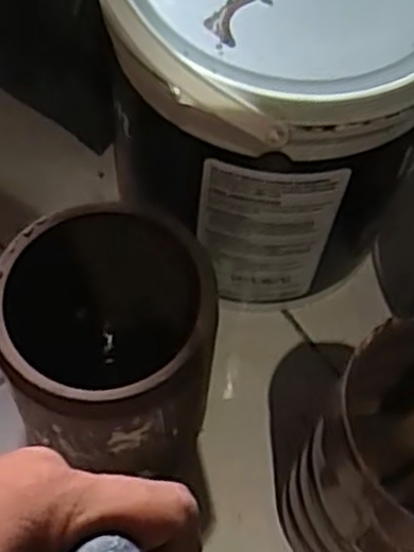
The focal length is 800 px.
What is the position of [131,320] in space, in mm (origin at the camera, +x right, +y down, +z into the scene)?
(-47, 27, 492)

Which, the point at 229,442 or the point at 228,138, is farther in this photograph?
the point at 229,442

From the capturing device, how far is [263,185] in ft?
1.27

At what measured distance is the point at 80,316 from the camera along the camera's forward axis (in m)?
0.48

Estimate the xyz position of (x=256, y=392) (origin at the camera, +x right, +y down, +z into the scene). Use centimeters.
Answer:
(2.9, 6.8, 47.4)

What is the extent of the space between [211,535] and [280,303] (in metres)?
0.15

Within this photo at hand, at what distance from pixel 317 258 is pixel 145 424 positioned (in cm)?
15.9

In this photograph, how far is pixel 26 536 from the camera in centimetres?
21.7

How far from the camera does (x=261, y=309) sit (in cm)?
50.3

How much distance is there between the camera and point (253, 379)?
47.7cm

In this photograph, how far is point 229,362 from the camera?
1.568 ft

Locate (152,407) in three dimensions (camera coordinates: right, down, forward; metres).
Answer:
(-0.023, 0.055, 0.338)

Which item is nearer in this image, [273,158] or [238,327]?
[273,158]

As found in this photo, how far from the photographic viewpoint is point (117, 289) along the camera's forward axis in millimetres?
460

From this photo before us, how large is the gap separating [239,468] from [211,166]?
0.18 meters

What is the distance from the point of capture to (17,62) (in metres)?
0.53

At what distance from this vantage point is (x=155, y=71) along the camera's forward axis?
340 millimetres

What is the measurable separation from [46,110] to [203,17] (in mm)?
242

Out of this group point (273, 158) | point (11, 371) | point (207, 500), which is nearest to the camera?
point (11, 371)

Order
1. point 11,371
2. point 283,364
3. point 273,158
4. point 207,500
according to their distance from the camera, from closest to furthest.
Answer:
point 11,371, point 273,158, point 207,500, point 283,364

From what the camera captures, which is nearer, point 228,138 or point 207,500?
point 228,138

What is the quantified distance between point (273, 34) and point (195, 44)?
36mm

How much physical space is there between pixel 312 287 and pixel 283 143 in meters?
0.17
